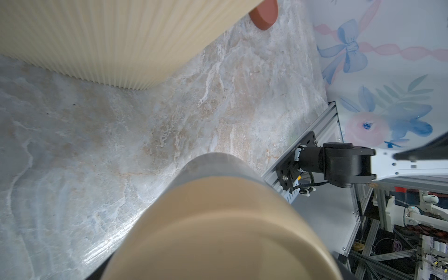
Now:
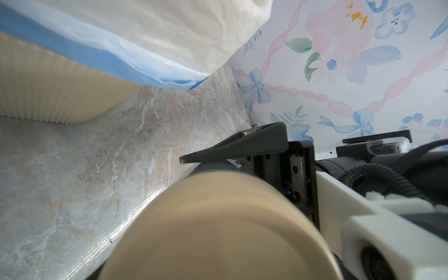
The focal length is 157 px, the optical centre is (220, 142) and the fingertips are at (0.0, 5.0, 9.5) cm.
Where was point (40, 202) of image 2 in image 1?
[111, 172]
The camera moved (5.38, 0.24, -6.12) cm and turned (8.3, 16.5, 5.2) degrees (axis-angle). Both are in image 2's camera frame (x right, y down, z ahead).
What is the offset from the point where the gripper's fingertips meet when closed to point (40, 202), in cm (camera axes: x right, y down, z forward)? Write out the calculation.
Match in image 1: (111, 172)
Lens distortion: small, but non-square pixels can throw off triangulation
Estimated depth ≈ 20.6 cm
Right of the camera ≈ -23.9 cm
Down from the camera ≈ 7.3 cm
From the fingertips = (right, down, depth) - fingertips = (-23.9, 7.3, 20.6) - (0.0, 5.0, 9.5) = (-23.9, 2.3, 11.1) cm
Between the fingers? no
